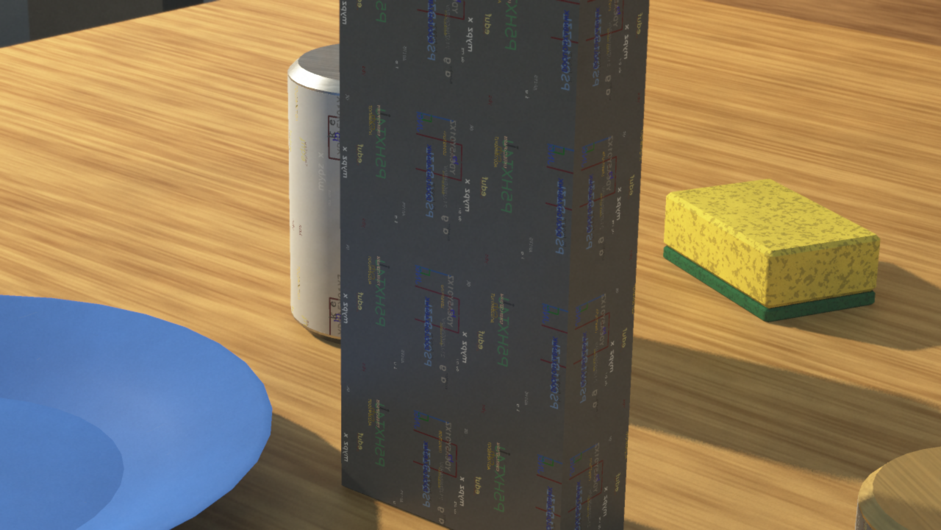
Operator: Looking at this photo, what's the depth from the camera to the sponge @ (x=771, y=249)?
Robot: 84.4 cm
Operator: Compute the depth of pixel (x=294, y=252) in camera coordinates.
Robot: 82.5 cm
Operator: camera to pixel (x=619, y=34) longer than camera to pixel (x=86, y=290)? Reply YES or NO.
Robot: NO
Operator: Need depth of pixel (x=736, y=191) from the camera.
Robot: 91.6 cm
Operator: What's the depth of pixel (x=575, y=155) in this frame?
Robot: 60.1 cm
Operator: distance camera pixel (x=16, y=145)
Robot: 106.9 cm
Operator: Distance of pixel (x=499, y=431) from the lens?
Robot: 64.9 cm
